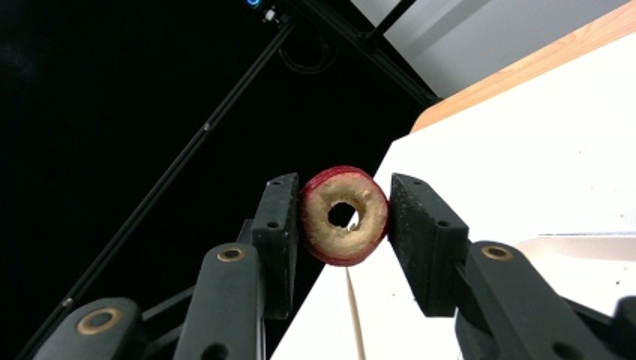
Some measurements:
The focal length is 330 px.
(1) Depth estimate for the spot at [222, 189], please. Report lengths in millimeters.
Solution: 1185 mm
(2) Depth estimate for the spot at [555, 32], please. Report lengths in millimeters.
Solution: 1241 mm
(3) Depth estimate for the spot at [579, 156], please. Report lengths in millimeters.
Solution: 259 mm
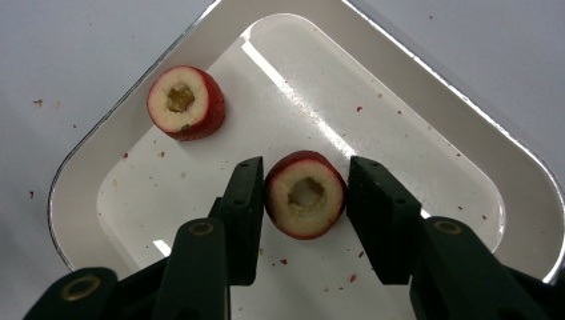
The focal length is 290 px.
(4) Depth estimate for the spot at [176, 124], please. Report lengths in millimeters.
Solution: 111 mm
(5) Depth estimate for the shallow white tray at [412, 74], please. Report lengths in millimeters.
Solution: 103 mm
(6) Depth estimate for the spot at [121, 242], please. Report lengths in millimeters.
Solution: 130 mm
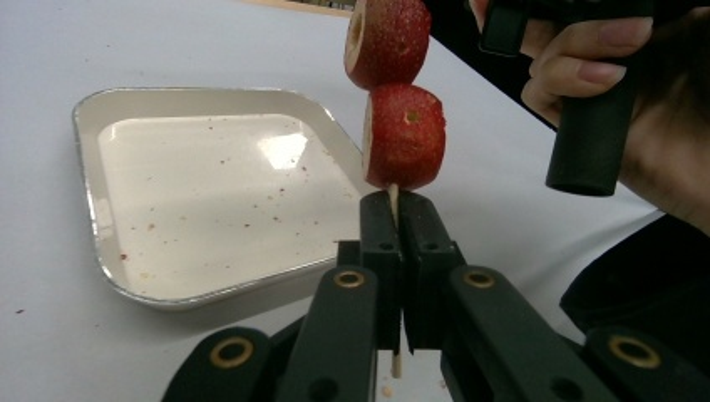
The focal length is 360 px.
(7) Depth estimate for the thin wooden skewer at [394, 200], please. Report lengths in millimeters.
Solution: 99 mm
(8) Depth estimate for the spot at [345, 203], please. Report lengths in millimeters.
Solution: 225 mm
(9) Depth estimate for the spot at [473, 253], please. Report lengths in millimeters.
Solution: 233 mm
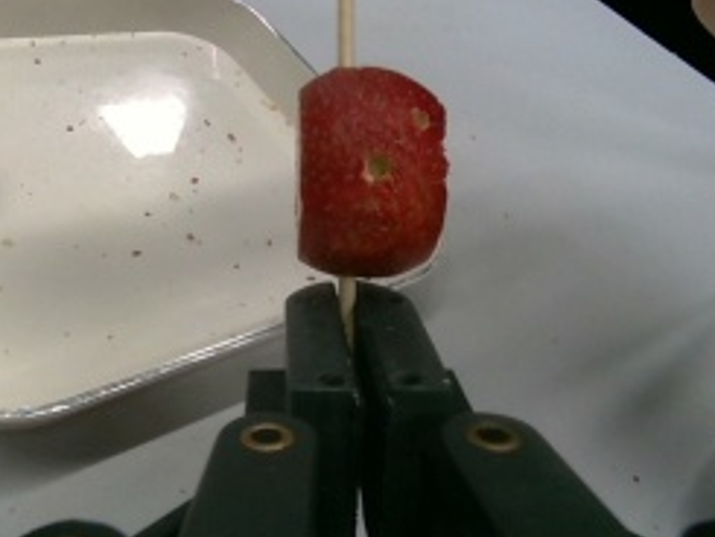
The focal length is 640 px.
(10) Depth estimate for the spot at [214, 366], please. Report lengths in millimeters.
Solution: 147 mm
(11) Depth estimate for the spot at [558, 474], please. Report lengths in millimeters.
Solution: 64 mm
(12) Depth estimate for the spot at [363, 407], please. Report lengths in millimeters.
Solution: 81 mm
